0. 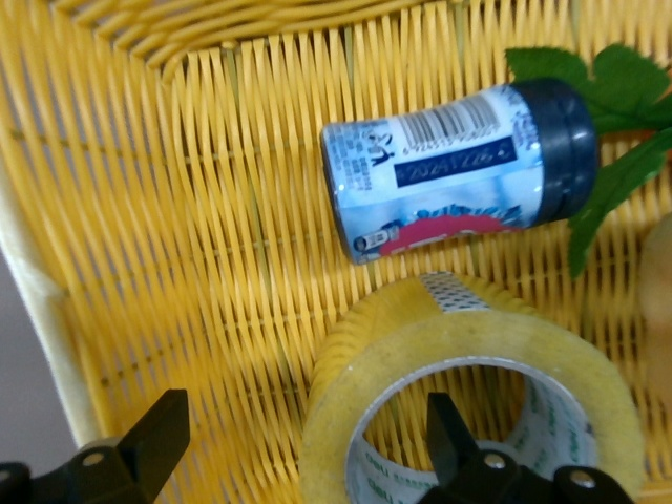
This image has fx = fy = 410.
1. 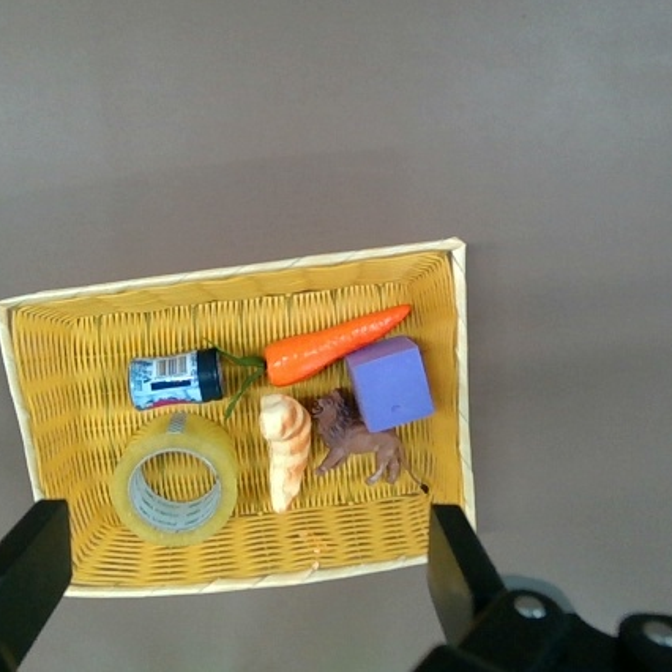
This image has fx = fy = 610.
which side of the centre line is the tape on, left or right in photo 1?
Left
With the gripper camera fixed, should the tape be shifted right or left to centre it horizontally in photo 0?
Left
